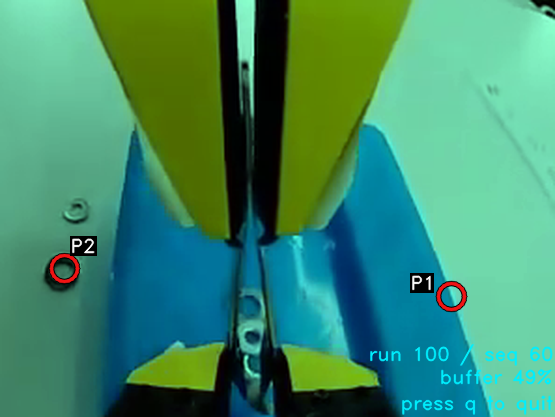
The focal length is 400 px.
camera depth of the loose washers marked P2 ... 7 inches
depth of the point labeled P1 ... 5 inches
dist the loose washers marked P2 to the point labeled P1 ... 7 inches
